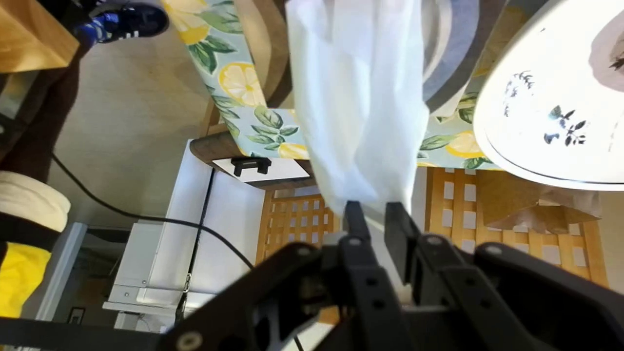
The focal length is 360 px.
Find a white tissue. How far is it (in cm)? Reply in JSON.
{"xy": [354, 37], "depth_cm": 14.3}
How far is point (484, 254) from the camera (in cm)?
11.5
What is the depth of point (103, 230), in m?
4.36
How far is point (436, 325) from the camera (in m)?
0.09
